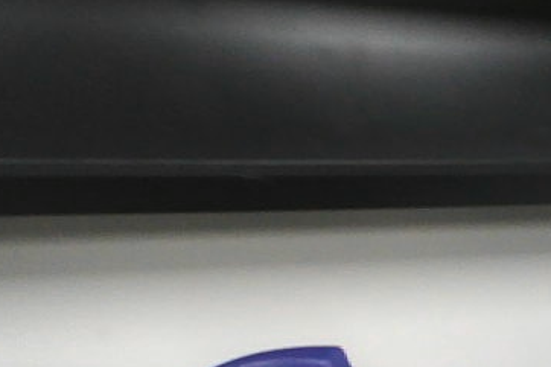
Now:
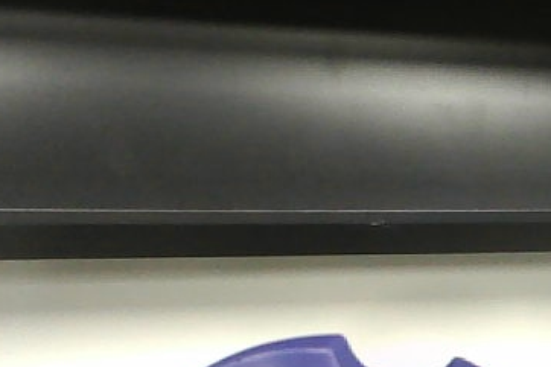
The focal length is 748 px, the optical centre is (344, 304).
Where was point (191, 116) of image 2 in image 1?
[25, 55]
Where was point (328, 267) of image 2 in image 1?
[206, 229]
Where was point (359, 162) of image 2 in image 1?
[226, 109]
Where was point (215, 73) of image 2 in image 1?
[53, 7]
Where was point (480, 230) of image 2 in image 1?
[361, 183]
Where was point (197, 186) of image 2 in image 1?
[35, 135]
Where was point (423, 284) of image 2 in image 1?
[313, 246]
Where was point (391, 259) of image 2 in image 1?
[277, 220]
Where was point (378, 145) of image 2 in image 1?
[246, 90]
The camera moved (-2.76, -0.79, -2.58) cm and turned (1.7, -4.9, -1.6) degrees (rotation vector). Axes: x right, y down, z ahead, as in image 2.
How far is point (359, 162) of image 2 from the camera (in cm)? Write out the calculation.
In image 1: (226, 109)
Lens distortion: small
Corrected for the turn = (226, 109) rotated by (-1.7, 4.9, 1.6) degrees = (297, 132)
Disparity in x = 297 - 359 = -62 px
Pixels from centre = 297 - 344 = -47 px
Depth = (focal length × move right - pixels from centre × move ahead) / disparity = (748 × (-2.76) - (-47) × (-2.58)) / (-62) = (-2064.48 - 121.26) / (-62) = -2185.74 / (-62) = 35.3 cm
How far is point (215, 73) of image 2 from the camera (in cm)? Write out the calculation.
In image 1: (53, 7)
Lens distortion: small
Corrected for the turn = (53, 7) rotated by (-1.7, 4.9, 1.6) degrees = (135, 34)
Disparity in x = 135 - 215 = -80 px
Pixels from centre = 135 - 344 = -209 px
Depth = (focal length × move right - pixels from centre × move ahead) / disparity = (748 × (-2.76) - (-209) × (-2.58)) / (-80) = (-2064.48 - 539.22) / (-80) = -2603.7 / (-80) = 32.5 cm
